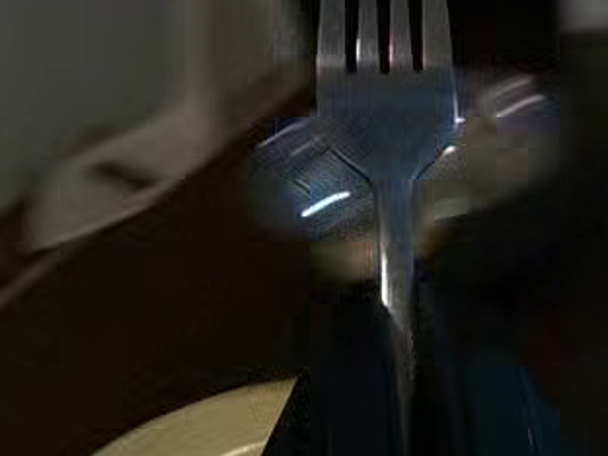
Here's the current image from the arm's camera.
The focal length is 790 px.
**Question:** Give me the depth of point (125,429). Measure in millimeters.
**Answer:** 342 millimeters.

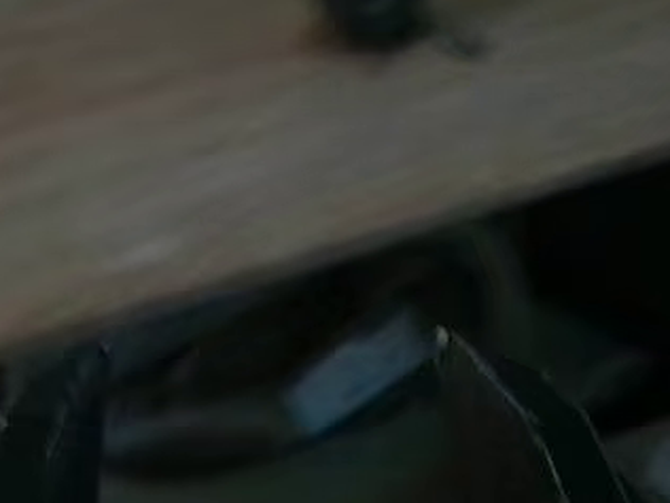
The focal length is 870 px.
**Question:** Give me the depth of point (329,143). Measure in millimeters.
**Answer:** 496 millimeters.

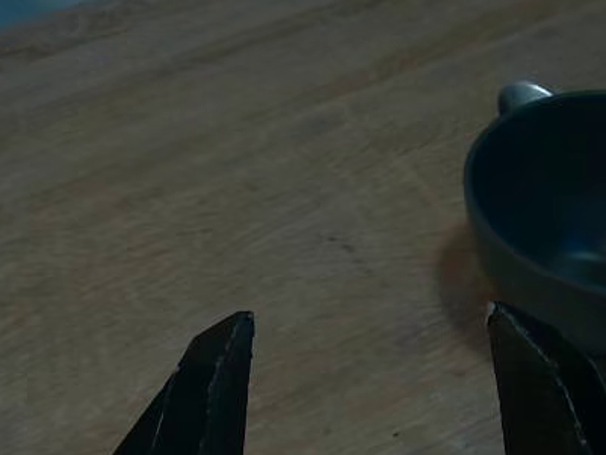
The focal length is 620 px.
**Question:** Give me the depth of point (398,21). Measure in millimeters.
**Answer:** 397 millimeters.

